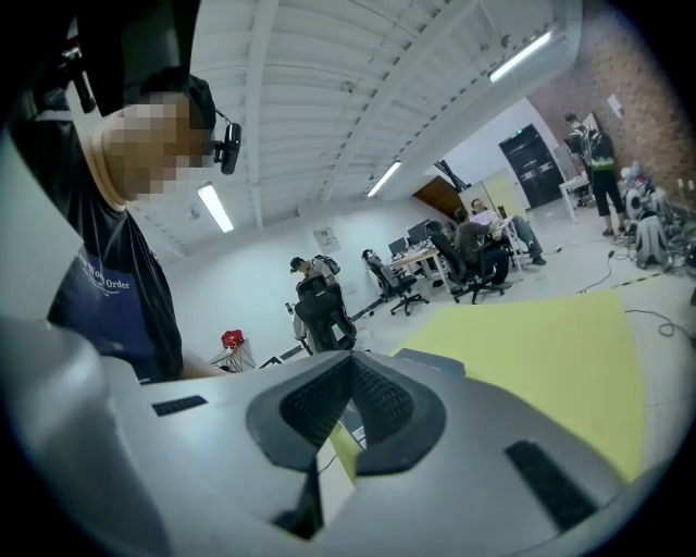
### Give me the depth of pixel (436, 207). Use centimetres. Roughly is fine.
560 centimetres

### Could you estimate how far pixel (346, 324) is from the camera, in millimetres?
1712 millimetres

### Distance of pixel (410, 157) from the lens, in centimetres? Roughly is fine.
314 centimetres

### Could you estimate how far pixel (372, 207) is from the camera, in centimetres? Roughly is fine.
447 centimetres

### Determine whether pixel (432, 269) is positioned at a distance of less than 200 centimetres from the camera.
no

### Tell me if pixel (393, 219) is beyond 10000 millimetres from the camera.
no

